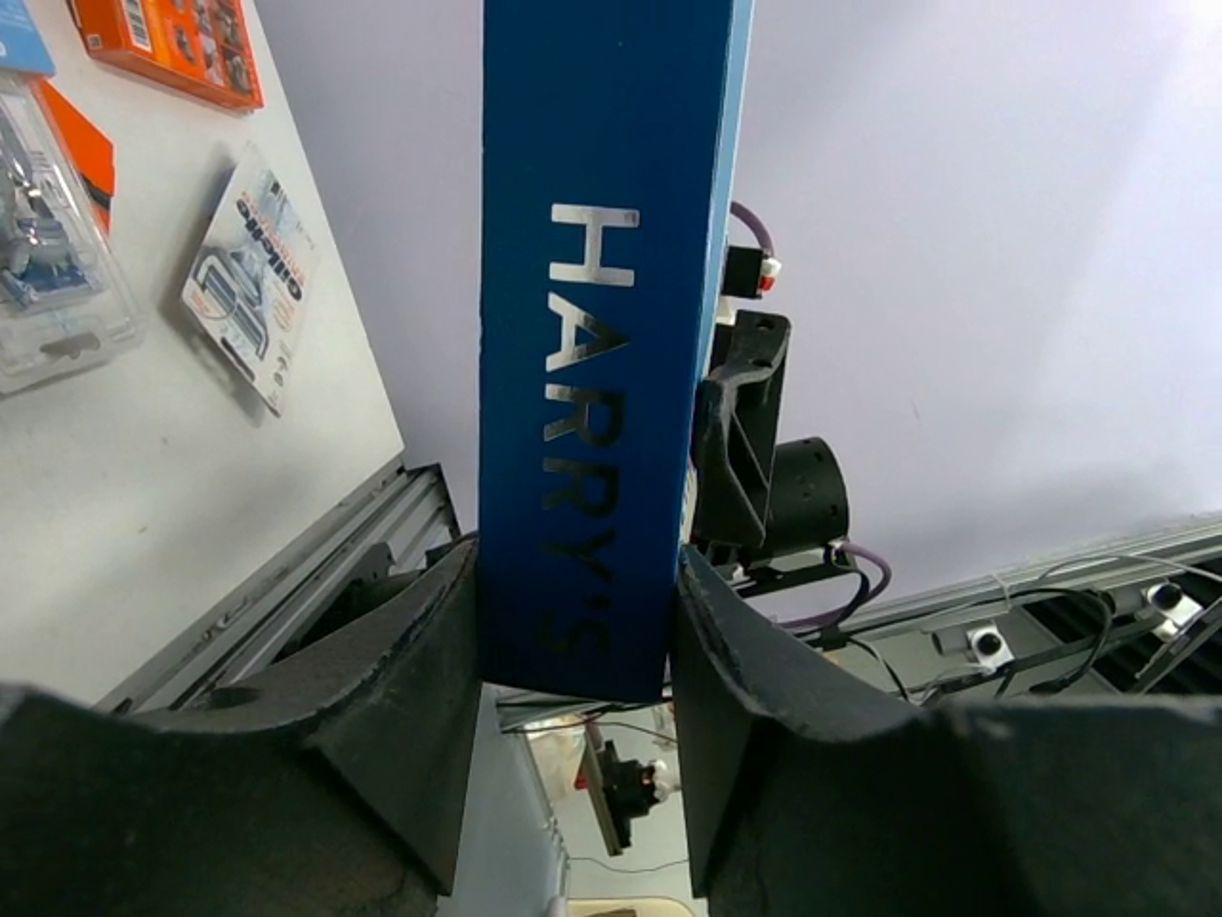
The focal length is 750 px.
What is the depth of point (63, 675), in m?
0.305
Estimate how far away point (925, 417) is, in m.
0.851
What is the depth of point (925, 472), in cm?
86.8
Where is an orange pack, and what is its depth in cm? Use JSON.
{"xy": [188, 46], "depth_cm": 48.5}
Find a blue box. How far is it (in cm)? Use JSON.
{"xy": [613, 96], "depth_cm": 9.9}
